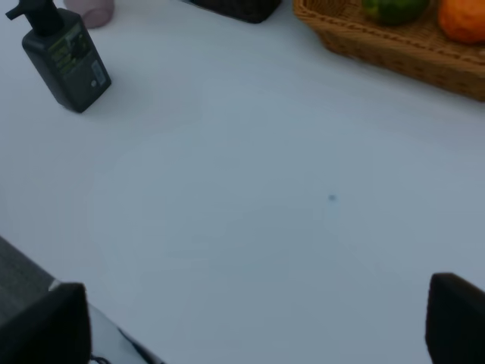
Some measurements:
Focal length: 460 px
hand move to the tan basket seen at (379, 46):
141 millimeters to the right, 24 millimeters up, 404 millimeters forward
